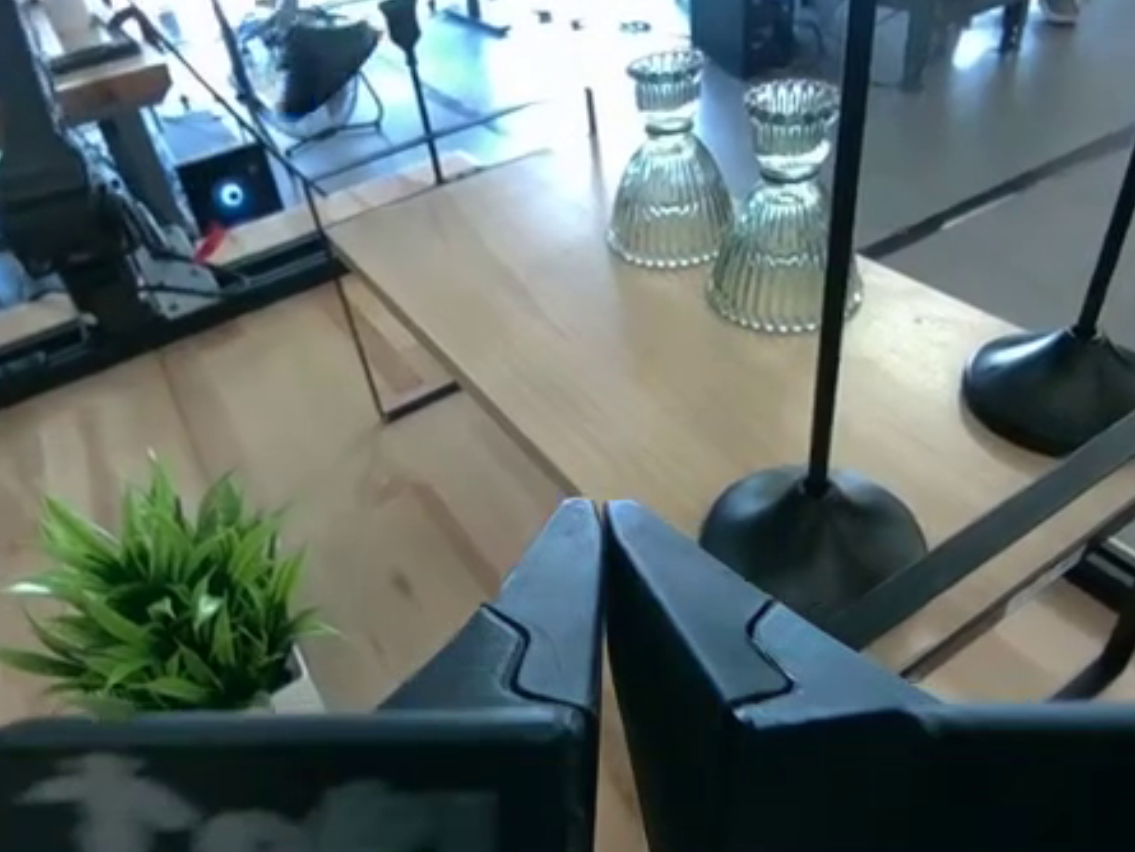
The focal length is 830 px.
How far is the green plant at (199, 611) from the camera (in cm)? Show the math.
Actual size ≈ 10.0 cm
Endpoints: (44, 547), (292, 649)
Size in the image = sqrt((292 - 44)^2 + (649 - 547)^2) = 268 px
Depth = focal length * actual size / size in the image = 830 * 10.0 / 268 = 31.0 cm
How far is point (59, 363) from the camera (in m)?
0.671
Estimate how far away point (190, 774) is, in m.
0.033
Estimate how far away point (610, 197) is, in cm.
48.0
